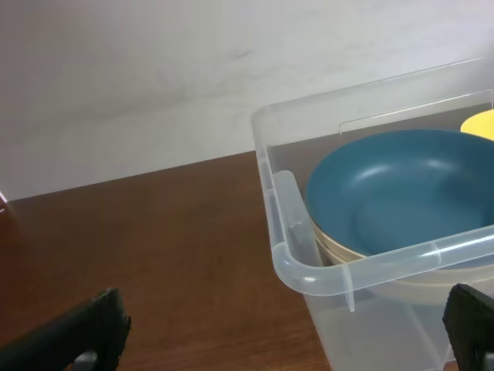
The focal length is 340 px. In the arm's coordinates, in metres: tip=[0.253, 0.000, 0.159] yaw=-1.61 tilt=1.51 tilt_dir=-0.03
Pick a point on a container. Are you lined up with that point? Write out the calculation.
Container: at (381, 331)
Going straight down, the gripper lands: below the image
Offset right in the image ≈ 0.043 m
Offset up in the image ≈ 0.104 m
Image right, in the arm's axes = (cos(yaw), sin(yaw)) = (cos(-1.61), sin(-1.61)) = (-0.039, -0.999)
Image up, in the arm's axes = (-sin(yaw), cos(yaw)) = (0.999, -0.039)
Move = offset right × image right + offset up × image up = 0.043 × (-0.039, -0.999) + 0.104 × (0.999, -0.039) = (0.102, -0.047) m
Goal = tip + move = (0.253, 0.000) + (0.102, -0.047) = (0.355, -0.047) m
Distance to move = √(0.102² + (-0.047)²) = 0.112 m
Lined up (within 0.02 m)? 0.112 ≥ 0.02, so no
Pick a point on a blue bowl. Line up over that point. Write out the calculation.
Blue bowl: at (410, 186)
Going straight down, the gripper lands: below the image
Offset right in the image ≈ 0.112 m
Offset up in the image ≈ 0.258 m
Image right, in the arm's axes = (cos(yaw), sin(yaw)) = (cos(-1.61), sin(-1.61)) = (-0.039, -0.999)
Image up, in the arm's axes = (-sin(yaw), cos(yaw)) = (0.999, -0.039)
Move = offset right × image right + offset up × image up = 0.112 × (-0.039, -0.999) + 0.258 × (0.999, -0.039) = (0.253, -0.122) m
Goal = tip + move = (0.253, 0.000) + (0.253, -0.122) = (0.506, -0.122) m
Distance to move = √(0.253² + (-0.122)²) = 0.281 m
Lined up before moving (within 0.02 m)? 0.281 ≥ 0.02, so no
